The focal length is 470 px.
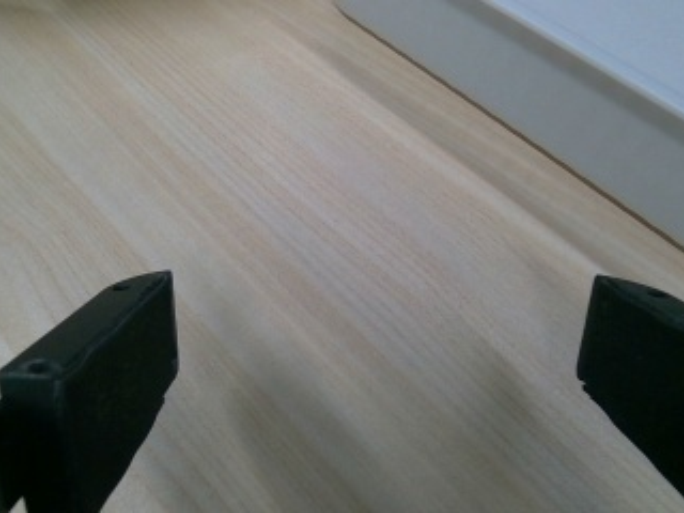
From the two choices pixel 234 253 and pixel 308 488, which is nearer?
pixel 308 488

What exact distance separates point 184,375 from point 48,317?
4.2 centimetres

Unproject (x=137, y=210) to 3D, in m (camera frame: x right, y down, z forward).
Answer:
(-0.060, -0.014, 0.135)

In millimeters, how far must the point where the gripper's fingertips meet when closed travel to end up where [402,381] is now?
26

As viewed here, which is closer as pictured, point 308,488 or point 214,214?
point 308,488

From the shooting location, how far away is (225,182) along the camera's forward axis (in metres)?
0.139

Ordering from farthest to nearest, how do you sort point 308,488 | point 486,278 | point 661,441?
point 486,278
point 308,488
point 661,441

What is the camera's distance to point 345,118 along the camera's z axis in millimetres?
148

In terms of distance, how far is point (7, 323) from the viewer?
120mm

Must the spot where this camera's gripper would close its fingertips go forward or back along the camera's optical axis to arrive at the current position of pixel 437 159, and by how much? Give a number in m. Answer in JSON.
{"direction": "forward", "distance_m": 0.030}

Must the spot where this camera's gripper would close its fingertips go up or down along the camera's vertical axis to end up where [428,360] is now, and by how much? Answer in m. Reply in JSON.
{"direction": "down", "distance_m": 0.020}

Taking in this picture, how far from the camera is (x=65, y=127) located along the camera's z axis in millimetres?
147

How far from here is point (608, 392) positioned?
0.272ft

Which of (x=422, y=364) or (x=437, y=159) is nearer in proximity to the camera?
(x=422, y=364)

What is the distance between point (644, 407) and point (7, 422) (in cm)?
9.1

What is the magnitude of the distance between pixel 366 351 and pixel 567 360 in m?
0.051

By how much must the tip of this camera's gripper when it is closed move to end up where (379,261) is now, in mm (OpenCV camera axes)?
(4, -5, 16)

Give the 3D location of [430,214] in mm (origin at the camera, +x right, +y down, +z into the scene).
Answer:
(25, -12, 135)

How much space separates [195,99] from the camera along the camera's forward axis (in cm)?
15.1

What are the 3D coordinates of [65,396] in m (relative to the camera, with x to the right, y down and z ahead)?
(-0.032, 0.016, 0.053)

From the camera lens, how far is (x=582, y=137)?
12.7cm

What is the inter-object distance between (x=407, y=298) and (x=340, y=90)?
0.074 m

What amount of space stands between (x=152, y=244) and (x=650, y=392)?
11.9cm

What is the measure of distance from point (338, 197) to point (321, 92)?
0.133 ft

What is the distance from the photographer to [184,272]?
127 millimetres

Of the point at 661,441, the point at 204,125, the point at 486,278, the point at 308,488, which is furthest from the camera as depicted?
the point at 204,125

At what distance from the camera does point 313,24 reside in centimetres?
16.5
